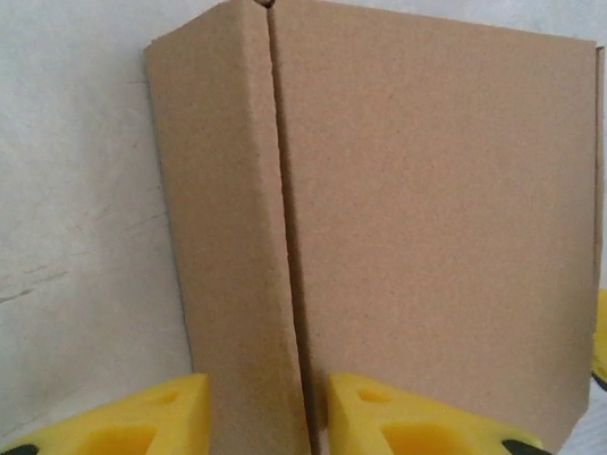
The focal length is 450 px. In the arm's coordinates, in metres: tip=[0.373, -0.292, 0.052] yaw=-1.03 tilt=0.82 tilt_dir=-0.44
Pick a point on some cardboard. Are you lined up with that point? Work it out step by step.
Cardboard: at (384, 184)
Where the gripper would land if it went straight down: (266, 397)
Error right in the image ~ 0.025 m
Error up in the image ~ 0.045 m
Image right, in the arm's axes = (cos(yaw), sin(yaw)) = (cos(-1.03), sin(-1.03)) = (0.515, -0.857)
Image up, in the arm's axes = (-sin(yaw), cos(yaw)) = (0.857, 0.515)
Move = error right * image right + error up * image up = 0.025 * (0.515, -0.857) + 0.045 * (0.857, 0.515) = (0.051, 0.002) m
New position = tip + move = (0.373, -0.292) + (0.051, 0.002) = (0.424, -0.290) m
Length of the move = sqrt(0.051**2 + 0.002**2) = 0.051 m
Lined up (within 0.02 m)? 0.051 >= 0.02, so no
